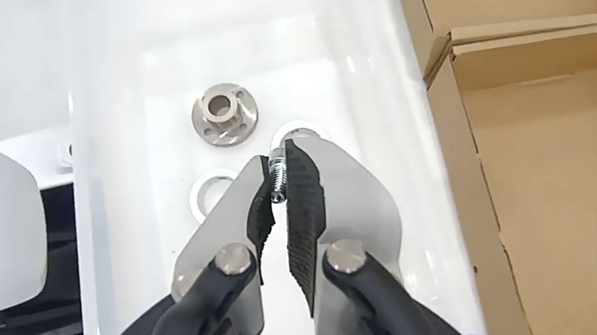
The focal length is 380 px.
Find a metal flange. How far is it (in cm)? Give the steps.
Location: (225, 115)
Edge pixels: (192, 114), (257, 114)
Apparent size = 257 - 192 = 65 px
Actual size ≈ 5.4 cm
Depth = focal length · actual size / apparent size = 380 · 5.4 / 65 = 31.6 cm
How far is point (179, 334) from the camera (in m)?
0.070
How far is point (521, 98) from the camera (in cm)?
32.3
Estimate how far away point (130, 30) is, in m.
0.355
